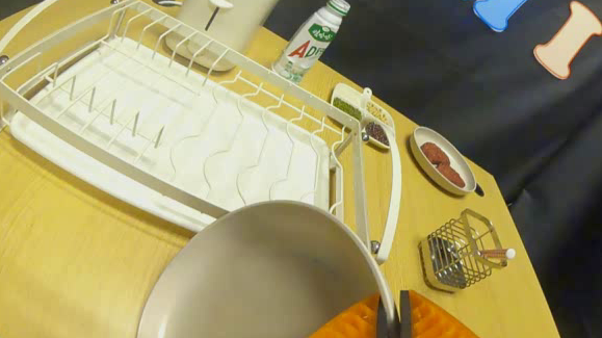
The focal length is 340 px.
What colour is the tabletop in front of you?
Light yellowish wood
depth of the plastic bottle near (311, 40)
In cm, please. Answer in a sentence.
The plastic bottle near (311, 40) sits about 50 cm away.
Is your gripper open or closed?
Your gripper is closed on the rim of a pale, round dish or pan.
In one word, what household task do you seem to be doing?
Tidying
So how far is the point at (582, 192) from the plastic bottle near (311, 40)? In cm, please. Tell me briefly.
roughly 102 cm
